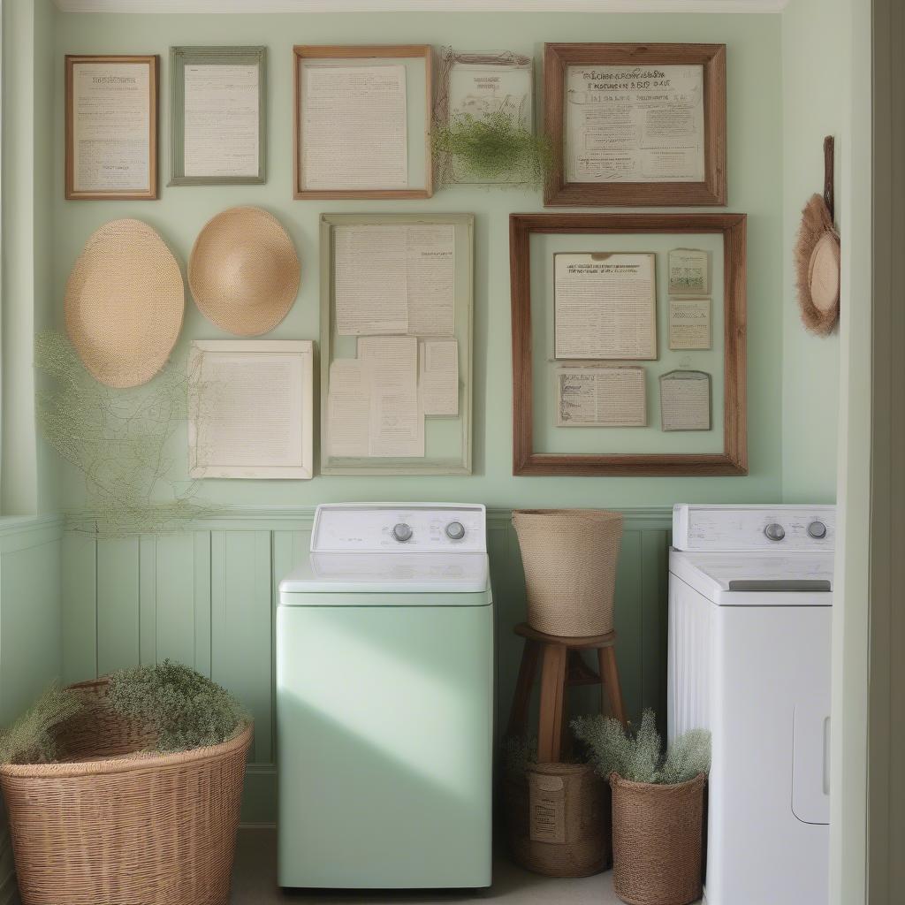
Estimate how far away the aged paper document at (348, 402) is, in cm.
285.7
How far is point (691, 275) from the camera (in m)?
2.88
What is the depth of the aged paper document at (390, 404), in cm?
286.1
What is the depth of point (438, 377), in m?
2.86
